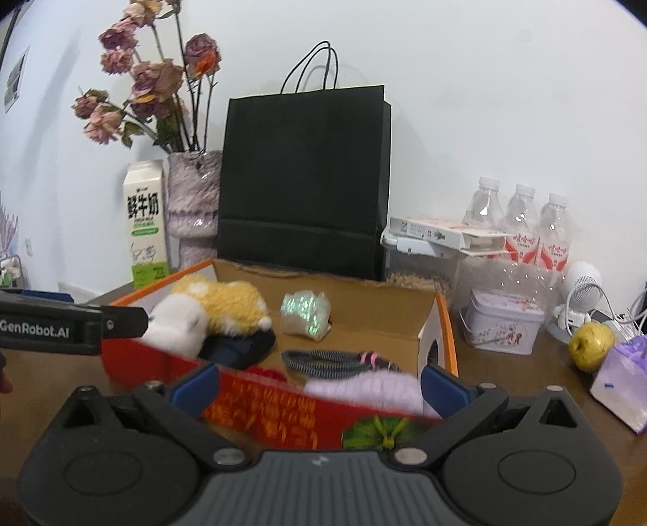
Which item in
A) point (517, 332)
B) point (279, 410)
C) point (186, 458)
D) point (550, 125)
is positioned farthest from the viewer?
point (550, 125)

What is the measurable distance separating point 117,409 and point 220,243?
43.0 cm

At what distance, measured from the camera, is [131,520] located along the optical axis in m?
0.028

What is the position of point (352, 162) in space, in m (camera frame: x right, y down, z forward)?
(0.037, -0.131, 0.385)

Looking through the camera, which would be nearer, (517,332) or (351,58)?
(517,332)

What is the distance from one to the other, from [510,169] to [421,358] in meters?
0.337

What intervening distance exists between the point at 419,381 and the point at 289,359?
12.0 centimetres

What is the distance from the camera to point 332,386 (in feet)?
0.733

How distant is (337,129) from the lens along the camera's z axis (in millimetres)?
383

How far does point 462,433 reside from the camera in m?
0.059

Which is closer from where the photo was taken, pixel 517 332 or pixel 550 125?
pixel 517 332

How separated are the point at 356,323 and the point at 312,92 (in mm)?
324

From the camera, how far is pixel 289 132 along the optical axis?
409 mm

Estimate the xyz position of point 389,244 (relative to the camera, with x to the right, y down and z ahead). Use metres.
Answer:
(0.086, -0.025, 0.397)

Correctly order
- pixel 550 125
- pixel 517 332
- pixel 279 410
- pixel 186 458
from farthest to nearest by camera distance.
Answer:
pixel 550 125 > pixel 517 332 > pixel 279 410 > pixel 186 458

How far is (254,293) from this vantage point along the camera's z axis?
0.986ft

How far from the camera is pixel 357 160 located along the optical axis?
38.2cm

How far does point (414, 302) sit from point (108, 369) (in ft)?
1.185

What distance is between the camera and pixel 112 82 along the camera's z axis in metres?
0.614

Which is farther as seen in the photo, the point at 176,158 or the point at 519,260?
the point at 176,158

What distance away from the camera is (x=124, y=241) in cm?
71.3

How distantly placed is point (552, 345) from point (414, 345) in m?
0.236

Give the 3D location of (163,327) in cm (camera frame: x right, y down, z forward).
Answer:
(-13.0, 5.0, 22.2)
